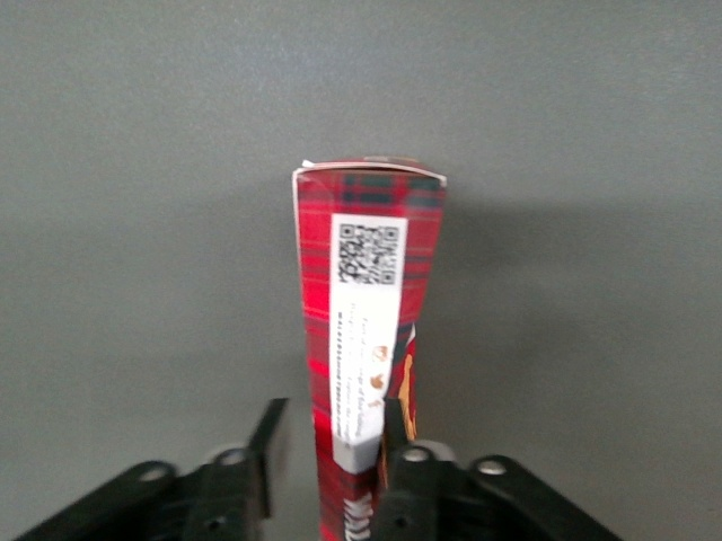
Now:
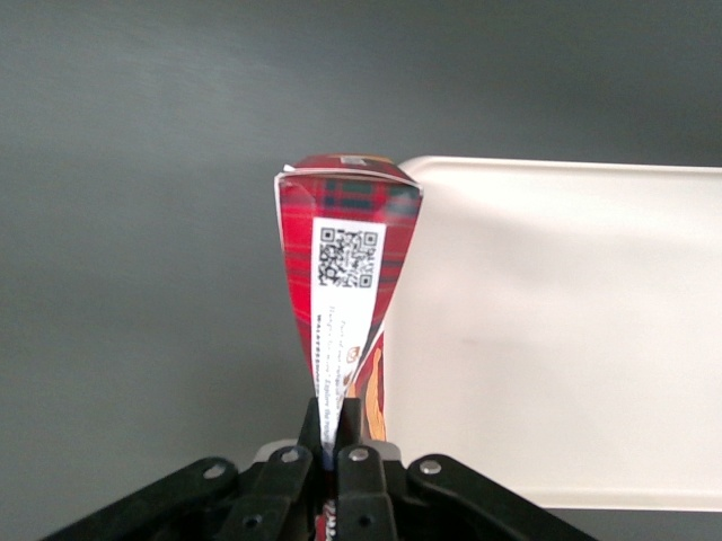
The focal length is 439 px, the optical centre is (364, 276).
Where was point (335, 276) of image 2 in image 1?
moved
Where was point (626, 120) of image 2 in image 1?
out of view
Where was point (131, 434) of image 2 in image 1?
[537, 413]
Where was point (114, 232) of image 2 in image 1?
[535, 115]
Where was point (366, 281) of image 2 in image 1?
moved
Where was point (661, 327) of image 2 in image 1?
out of view
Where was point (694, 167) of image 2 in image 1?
out of view
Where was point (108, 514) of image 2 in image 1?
on the gripper
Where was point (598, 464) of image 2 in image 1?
out of view
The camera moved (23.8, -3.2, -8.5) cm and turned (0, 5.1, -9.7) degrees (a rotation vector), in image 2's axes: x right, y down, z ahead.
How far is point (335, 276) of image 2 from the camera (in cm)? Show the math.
In image 1: it moved, so can't triangulate
Depth: about 12.2 cm
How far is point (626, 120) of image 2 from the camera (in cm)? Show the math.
In image 1: out of view, so can't triangulate
Depth: about 27.6 cm
